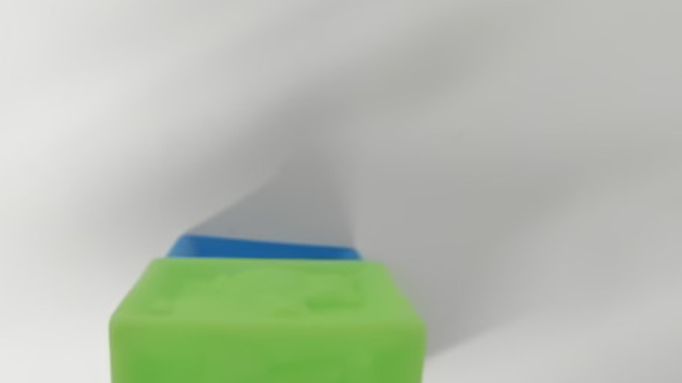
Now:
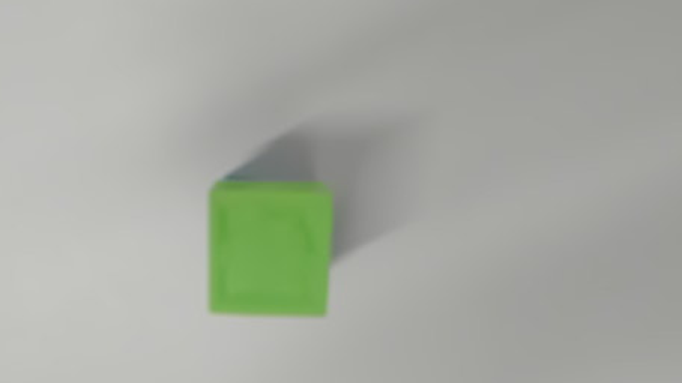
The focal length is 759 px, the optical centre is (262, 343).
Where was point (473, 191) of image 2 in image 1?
[649, 261]
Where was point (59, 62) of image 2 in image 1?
out of view
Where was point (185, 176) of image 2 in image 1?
[108, 235]
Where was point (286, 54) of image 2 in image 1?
[297, 2]
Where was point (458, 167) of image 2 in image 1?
[624, 216]
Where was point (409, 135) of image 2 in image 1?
[532, 158]
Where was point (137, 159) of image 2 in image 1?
[16, 205]
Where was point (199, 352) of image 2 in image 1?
out of view
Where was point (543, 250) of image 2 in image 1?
out of view
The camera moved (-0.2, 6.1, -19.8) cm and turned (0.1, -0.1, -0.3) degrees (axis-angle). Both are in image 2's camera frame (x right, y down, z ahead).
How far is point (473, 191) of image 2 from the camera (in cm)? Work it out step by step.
Match in image 1: (649, 261)
Lens distortion: small
Without the rotation = (649, 261) rotated by (-0.1, 0.1, 0.3) degrees = (651, 264)
Disparity in x = 651 - 473 = 178 px
Pixels from centre = 651 - 262 = 389 px
Depth = (focal length · move right - pixels from centre · move ahead) / disparity = (759 · (-0.2) - 389 · (-19.8)) / 178 = (-151.8 - (-7702.2)) / 178 = 7550.4 / 178 = 42.4 cm
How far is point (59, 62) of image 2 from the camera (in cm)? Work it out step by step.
Match in image 1: out of view, so can't triangulate
Depth by eye ≈ 40.8 cm
